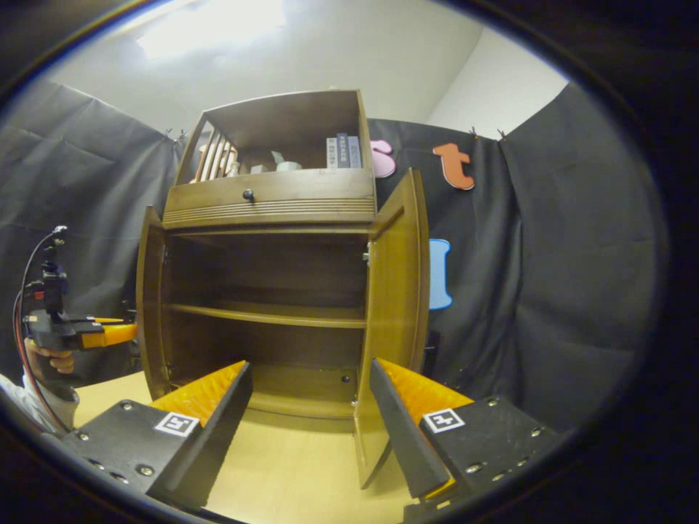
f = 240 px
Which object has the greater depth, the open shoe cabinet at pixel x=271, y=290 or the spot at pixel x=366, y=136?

The open shoe cabinet at pixel x=271, y=290

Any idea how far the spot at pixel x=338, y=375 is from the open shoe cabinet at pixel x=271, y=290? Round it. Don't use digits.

Forty-four centimetres

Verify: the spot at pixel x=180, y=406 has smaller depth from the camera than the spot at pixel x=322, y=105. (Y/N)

Y

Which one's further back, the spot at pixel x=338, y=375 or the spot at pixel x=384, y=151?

The spot at pixel x=384, y=151

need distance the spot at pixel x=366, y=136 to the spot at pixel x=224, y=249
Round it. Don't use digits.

Sixty-eight centimetres

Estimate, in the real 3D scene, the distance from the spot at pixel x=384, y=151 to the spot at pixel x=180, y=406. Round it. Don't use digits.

One hundred fifteen centimetres

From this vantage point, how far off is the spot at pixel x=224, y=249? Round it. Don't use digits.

Eighty centimetres

